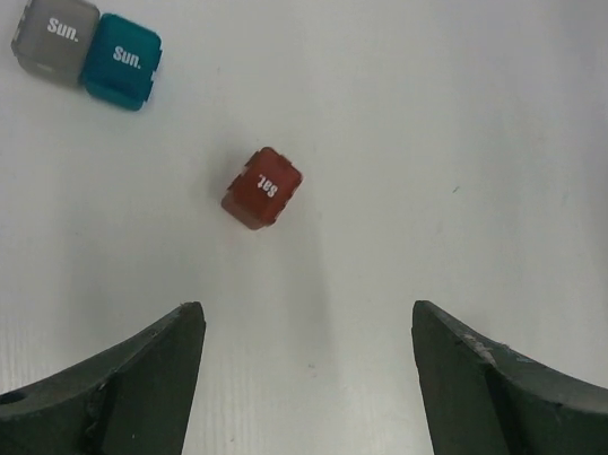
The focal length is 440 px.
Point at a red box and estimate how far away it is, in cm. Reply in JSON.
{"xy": [262, 190], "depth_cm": 23.3}
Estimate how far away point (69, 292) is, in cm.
20.3
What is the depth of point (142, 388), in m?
0.10
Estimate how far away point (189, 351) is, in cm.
13.1
